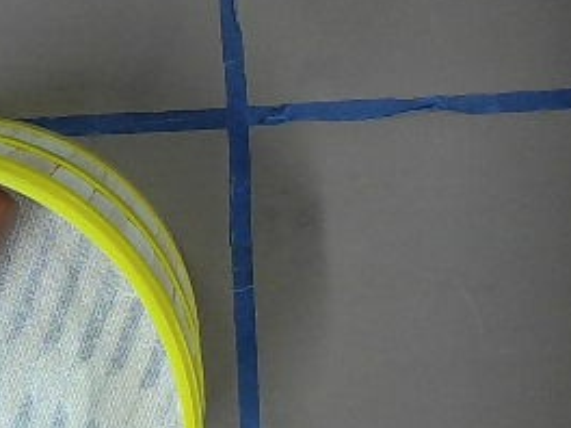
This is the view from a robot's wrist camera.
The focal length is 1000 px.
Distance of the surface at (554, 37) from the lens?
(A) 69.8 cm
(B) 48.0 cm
(B)
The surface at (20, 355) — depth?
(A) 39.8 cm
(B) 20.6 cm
(A)
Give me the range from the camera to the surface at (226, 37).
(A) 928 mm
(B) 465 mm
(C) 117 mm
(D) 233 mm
(B)
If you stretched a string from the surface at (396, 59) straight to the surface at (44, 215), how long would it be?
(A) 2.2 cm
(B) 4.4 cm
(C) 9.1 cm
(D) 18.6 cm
(D)
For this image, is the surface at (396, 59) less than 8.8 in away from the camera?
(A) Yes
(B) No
(B)
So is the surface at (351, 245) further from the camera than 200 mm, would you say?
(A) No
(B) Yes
(B)
